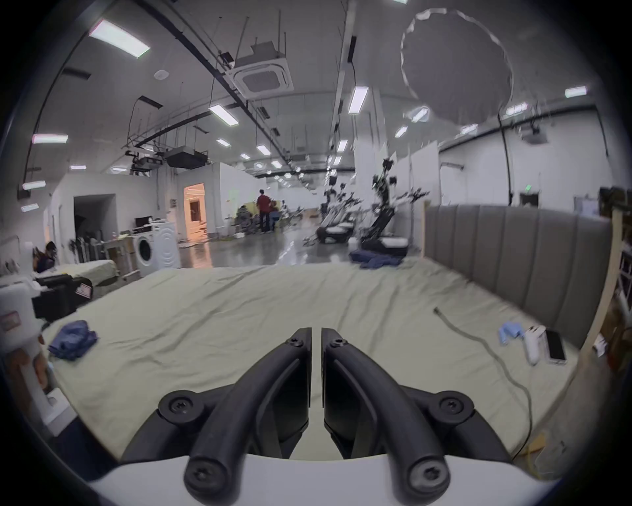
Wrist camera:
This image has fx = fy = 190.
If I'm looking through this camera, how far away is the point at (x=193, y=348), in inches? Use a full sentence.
The depth of the point at (x=193, y=348) is 15 inches.

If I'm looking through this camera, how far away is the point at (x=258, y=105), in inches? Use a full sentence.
The depth of the point at (x=258, y=105) is 216 inches.

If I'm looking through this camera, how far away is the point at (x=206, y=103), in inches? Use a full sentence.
The depth of the point at (x=206, y=103) is 156 inches.

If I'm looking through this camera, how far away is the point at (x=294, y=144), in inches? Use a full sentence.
The depth of the point at (x=294, y=144) is 298 inches.

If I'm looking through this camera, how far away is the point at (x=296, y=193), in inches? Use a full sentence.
The depth of the point at (x=296, y=193) is 297 inches.

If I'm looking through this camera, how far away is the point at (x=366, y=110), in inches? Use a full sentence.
The depth of the point at (x=366, y=110) is 210 inches.

